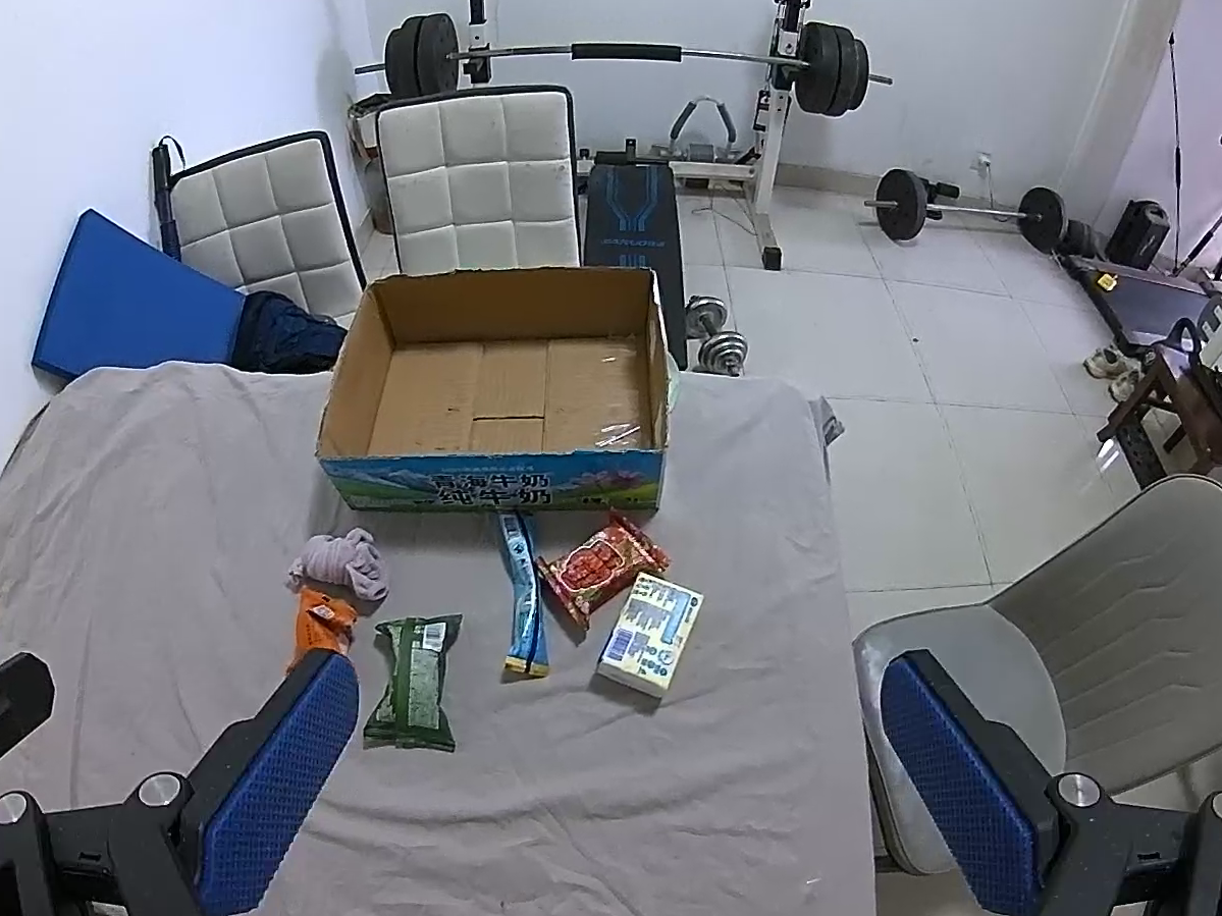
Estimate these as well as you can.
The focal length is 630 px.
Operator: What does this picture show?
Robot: A robot gripper is held over a cloth-covered table with an open cardboard box and several small packaged items, with gym equipment in the background.
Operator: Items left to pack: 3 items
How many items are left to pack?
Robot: There are 3 items left to pack.
Operator: is the white-blue tissue pack near [652, 637] thinner than 40mm across
Robot: no
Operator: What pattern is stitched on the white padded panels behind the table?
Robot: A grid of squares
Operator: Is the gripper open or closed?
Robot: The gripper is open.
